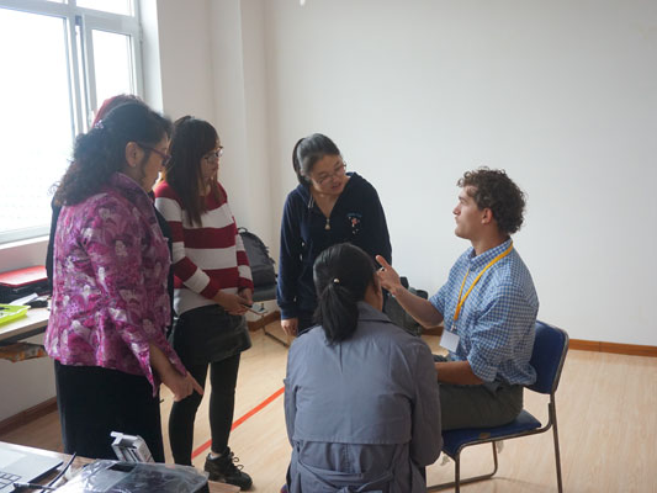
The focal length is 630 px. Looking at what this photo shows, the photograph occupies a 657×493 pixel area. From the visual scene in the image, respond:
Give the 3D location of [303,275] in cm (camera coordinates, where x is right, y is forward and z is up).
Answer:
(-9, 233, -11)

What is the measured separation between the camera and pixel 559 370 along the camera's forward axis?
1.95 meters

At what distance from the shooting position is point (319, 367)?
1.46m

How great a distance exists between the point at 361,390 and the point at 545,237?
298cm

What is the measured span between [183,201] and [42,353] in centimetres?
98

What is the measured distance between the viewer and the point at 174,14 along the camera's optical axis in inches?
156

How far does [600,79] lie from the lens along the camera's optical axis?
3757mm

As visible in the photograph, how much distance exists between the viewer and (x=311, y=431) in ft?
4.72

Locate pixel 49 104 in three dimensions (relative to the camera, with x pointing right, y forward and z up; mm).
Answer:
(-1521, 3441, 777)

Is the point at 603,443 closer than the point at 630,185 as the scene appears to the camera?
Yes

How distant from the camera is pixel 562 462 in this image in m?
2.65

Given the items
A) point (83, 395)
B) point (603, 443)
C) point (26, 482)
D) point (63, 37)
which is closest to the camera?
point (26, 482)

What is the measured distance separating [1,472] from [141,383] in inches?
17.2

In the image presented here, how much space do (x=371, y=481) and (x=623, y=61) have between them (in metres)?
3.27

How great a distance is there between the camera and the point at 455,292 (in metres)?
2.11

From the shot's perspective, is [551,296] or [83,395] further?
[551,296]

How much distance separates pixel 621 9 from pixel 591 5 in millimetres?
174

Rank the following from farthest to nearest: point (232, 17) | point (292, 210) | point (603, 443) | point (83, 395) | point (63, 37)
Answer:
point (232, 17), point (63, 37), point (603, 443), point (292, 210), point (83, 395)

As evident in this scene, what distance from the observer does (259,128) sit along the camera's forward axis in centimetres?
454

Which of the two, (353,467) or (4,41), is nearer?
(353,467)

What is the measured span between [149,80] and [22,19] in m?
0.81

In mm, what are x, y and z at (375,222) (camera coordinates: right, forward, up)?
(172, 2295, 88)

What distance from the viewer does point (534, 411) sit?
3159mm
